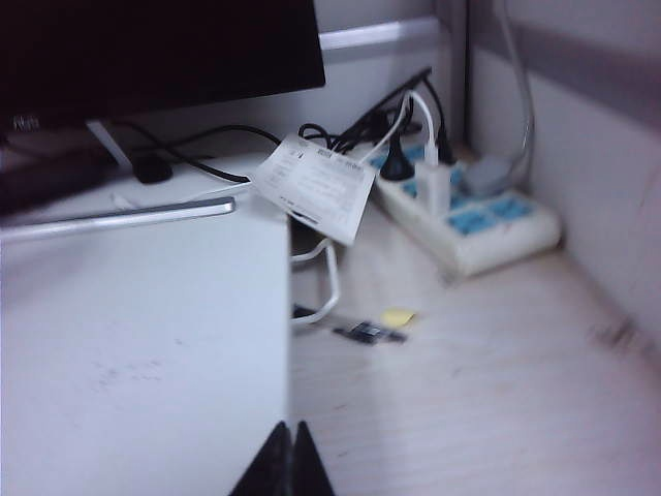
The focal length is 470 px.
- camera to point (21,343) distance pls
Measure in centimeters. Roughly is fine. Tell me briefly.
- Point (21,343) lies at roughly 30 centimetres from the camera.
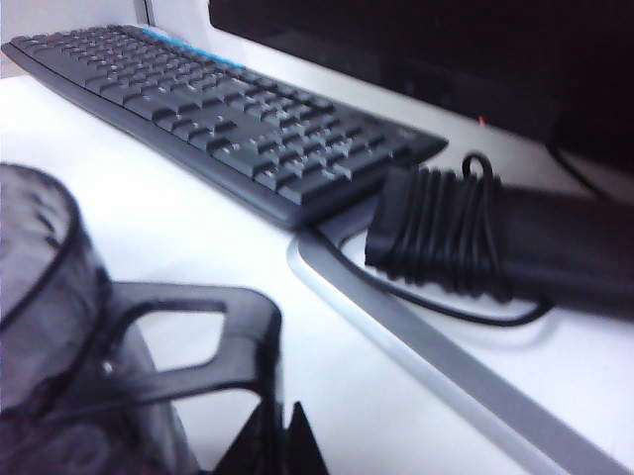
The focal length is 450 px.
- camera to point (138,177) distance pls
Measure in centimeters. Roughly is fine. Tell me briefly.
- Point (138,177) lies at roughly 29 centimetres from the camera.
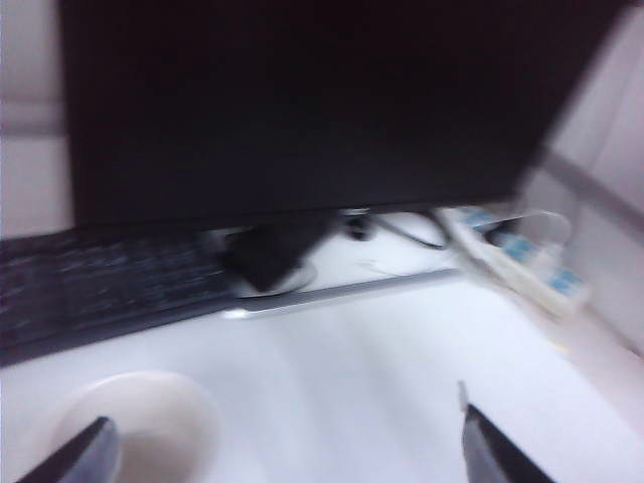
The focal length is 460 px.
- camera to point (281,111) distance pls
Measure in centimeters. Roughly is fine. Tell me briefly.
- Point (281,111) lies at roughly 37 centimetres from the camera.
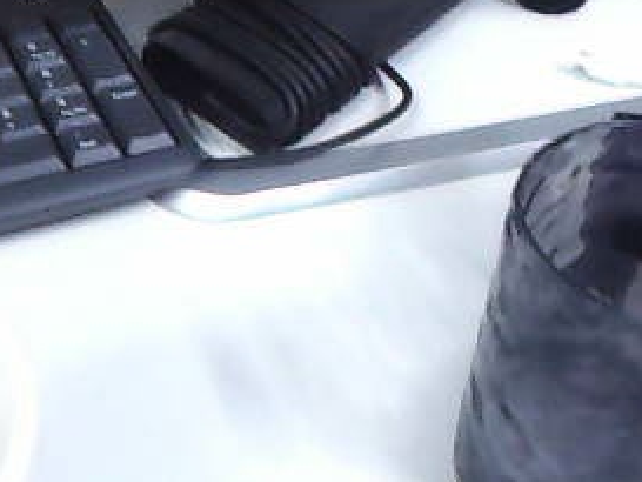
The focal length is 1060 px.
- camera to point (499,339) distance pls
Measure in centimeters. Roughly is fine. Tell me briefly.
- Point (499,339) lies at roughly 24 centimetres from the camera.
